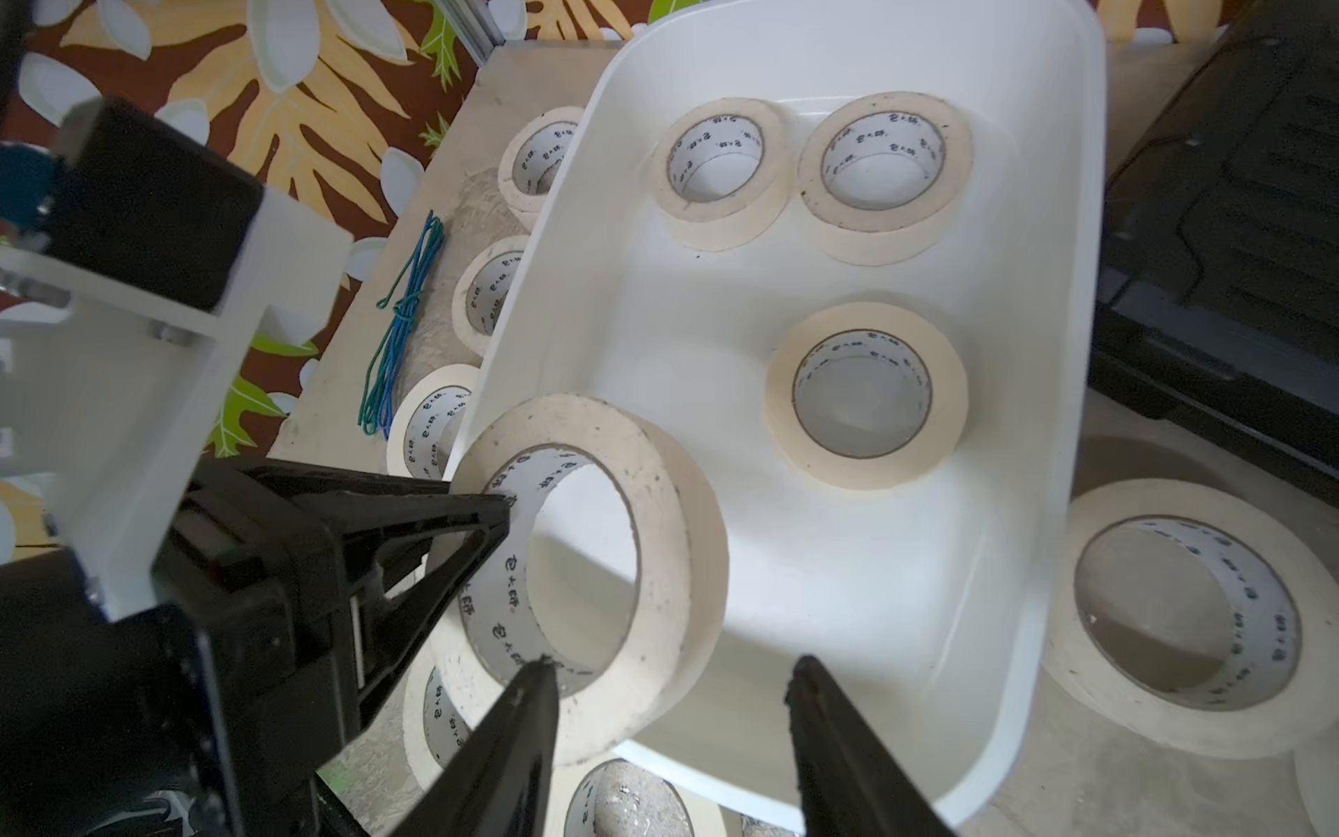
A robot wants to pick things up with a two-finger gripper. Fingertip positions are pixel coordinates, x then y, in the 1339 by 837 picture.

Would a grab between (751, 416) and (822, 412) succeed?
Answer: Yes

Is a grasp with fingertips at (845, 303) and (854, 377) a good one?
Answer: Yes

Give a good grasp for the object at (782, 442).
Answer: [[739, 422], [837, 408]]

